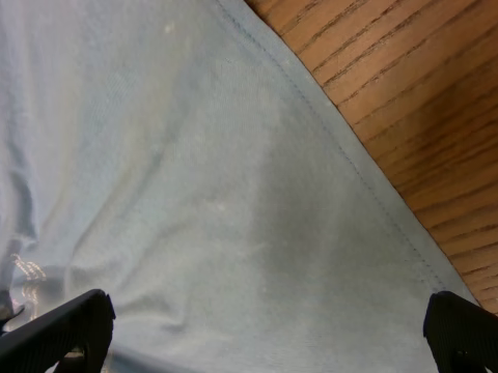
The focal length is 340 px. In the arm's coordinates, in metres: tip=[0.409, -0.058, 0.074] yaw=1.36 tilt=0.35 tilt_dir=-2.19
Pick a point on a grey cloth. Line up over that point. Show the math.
Grey cloth: at (162, 177)
Where the gripper would land: (321, 210)
Gap right in the image ≈ -0.094 m
Gap up in the image ≈ 0.008 m
Image right, in the arm's axes = (cos(yaw), sin(yaw)) = (cos(1.36), sin(1.36)) = (0.209, 0.978)
Image up, in the arm's axes = (-sin(yaw), cos(yaw)) = (-0.978, 0.209)
Move = gap right × image right + gap up × image up = -0.094 × (0.209, 0.978) + 0.008 × (-0.978, 0.209) = (-0.027, -0.090) m
New position = tip + move = (0.409, -0.058) + (-0.027, -0.090) = (0.382, -0.148) m
Length of the move = √((-0.027)² + (-0.090)²) = 0.094 m
Lined up before the move (within 0.02 m)? 0.094 ≥ 0.02, so no
